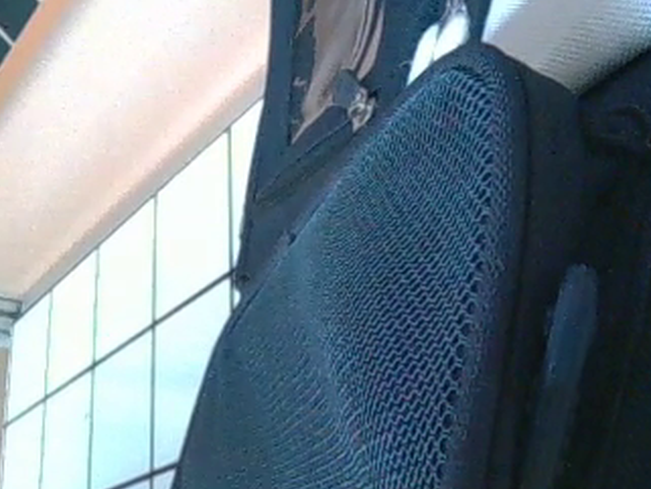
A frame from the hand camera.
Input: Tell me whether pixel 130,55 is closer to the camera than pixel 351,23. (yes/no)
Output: no
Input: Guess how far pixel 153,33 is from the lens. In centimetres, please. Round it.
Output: 50 cm
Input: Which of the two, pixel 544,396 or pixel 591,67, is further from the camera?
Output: pixel 591,67
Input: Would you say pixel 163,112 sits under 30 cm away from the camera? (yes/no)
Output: no
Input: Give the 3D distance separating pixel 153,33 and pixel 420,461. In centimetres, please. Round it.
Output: 45 cm
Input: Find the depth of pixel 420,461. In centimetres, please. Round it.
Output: 9 cm
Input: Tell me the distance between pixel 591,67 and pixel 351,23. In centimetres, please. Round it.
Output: 18 cm
